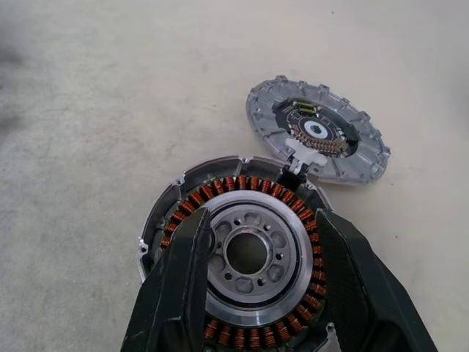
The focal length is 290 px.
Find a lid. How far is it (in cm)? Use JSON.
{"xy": [359, 158], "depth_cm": 14.3}
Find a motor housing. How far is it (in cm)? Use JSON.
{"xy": [172, 191], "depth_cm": 11.4}
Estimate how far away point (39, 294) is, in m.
0.107
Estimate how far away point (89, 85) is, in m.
0.167
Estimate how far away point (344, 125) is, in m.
0.162
